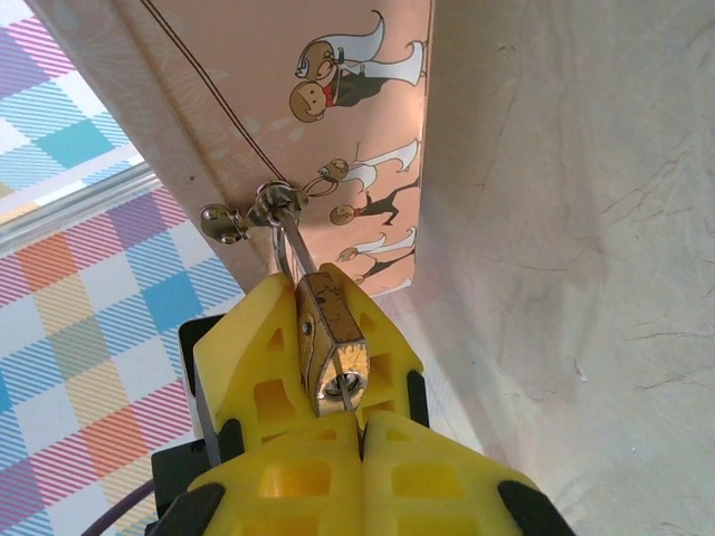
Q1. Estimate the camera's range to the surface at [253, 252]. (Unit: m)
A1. 0.159

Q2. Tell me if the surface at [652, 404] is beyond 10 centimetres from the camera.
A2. yes

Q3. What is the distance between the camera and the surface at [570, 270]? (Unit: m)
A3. 0.163

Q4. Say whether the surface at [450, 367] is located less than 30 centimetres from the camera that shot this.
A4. no

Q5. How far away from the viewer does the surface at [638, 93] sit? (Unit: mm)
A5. 105

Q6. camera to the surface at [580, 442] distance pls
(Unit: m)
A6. 0.221

